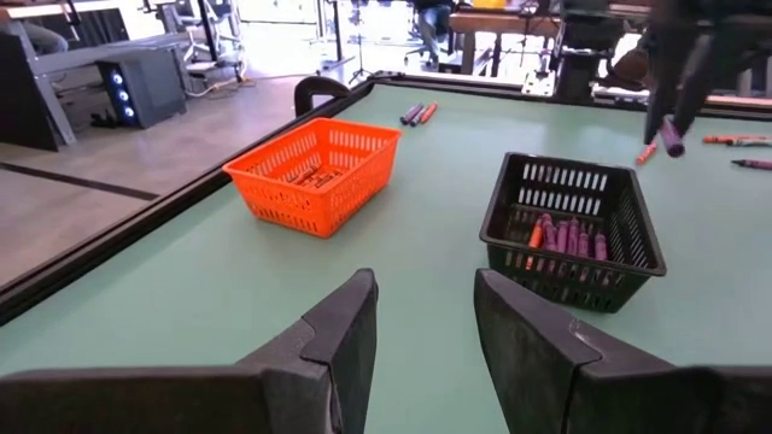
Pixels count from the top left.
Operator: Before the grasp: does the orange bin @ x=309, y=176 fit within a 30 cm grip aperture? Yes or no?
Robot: Yes.
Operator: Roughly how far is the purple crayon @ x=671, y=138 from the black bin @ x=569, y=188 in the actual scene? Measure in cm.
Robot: A straight line from the purple crayon @ x=671, y=138 to the black bin @ x=569, y=188 would be 11.2 cm long.
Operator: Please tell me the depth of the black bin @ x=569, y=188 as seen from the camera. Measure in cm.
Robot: The depth of the black bin @ x=569, y=188 is 38.8 cm.
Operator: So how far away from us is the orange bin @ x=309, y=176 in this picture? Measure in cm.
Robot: Along the camera's viewing axis, the orange bin @ x=309, y=176 is 46.5 cm out.
